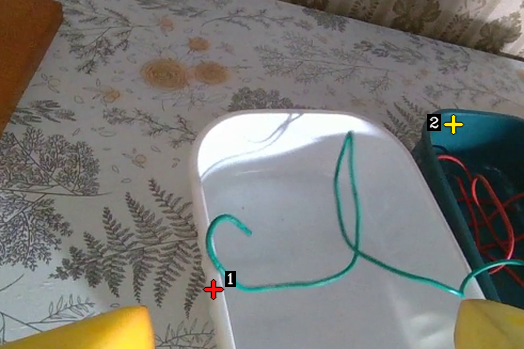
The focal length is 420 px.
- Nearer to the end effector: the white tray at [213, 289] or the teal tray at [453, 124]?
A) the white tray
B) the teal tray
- A
